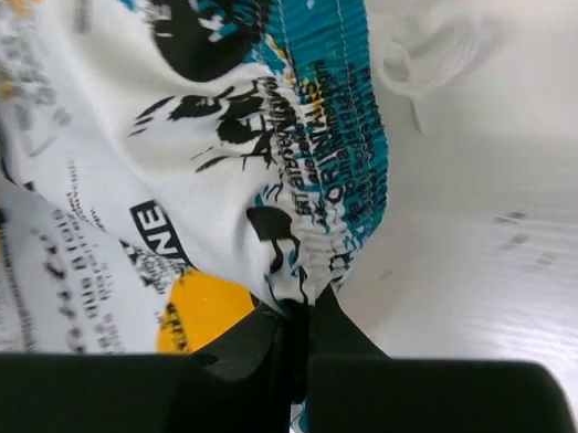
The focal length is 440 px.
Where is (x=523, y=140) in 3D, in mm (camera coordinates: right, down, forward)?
(96, -31, 179)

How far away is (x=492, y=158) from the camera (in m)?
0.184

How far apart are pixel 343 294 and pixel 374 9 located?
0.428 feet

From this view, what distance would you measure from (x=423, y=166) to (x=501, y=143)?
0.033 meters

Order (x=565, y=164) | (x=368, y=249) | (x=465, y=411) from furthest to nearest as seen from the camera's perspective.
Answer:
1. (x=368, y=249)
2. (x=565, y=164)
3. (x=465, y=411)

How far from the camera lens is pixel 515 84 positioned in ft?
0.576

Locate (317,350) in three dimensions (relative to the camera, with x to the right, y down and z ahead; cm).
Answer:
(0.5, 2.5, 8.4)

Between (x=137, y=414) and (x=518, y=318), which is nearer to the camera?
(x=137, y=414)

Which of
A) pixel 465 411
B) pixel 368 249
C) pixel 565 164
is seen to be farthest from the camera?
pixel 368 249

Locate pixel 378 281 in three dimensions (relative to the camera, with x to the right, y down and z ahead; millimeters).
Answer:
(43, 31, 214)

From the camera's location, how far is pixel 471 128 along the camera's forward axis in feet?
0.607

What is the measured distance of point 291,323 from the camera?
0.102 m

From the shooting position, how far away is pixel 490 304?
198 millimetres

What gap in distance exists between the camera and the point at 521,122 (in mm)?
178

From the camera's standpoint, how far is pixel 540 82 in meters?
0.172

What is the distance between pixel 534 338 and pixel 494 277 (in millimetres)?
33

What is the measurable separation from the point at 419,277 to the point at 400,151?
0.195 ft

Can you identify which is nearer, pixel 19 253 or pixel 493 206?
pixel 493 206

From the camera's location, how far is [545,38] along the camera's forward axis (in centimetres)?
16.9

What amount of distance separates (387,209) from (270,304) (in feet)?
0.344

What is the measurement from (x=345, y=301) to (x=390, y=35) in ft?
0.406

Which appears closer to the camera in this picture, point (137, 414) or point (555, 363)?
point (137, 414)

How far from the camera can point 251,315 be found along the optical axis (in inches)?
4.29
